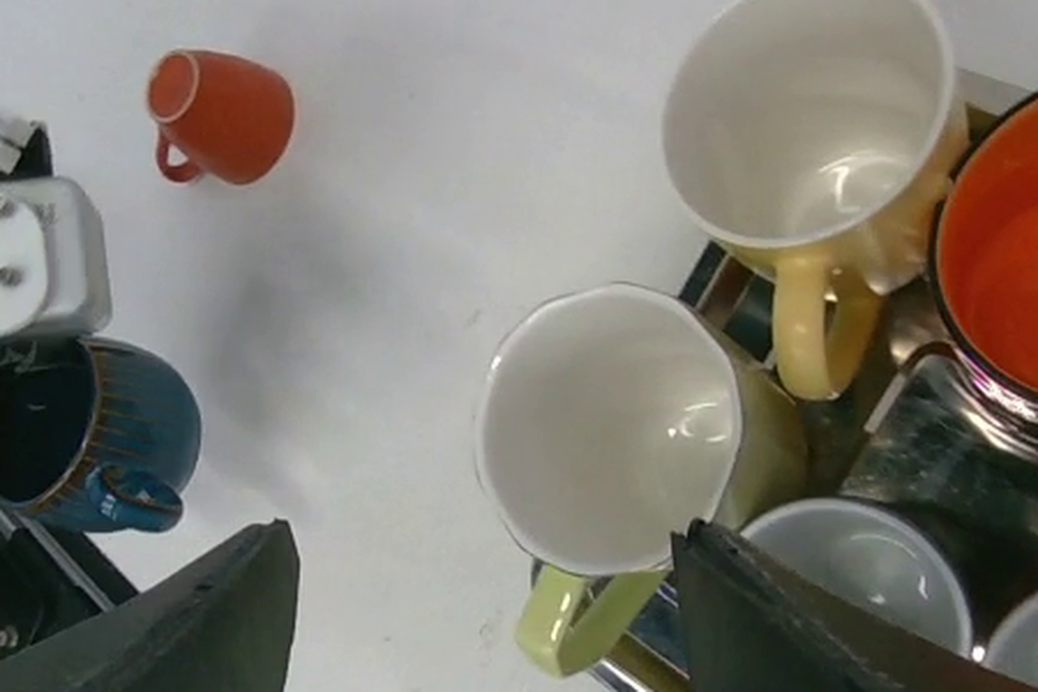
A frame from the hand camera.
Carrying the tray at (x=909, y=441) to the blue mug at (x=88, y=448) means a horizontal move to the left in the frame.
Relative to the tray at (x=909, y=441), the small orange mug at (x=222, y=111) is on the left in the image.
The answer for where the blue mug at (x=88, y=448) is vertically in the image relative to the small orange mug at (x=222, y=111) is down.
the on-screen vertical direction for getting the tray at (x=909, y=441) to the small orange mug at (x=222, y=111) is up
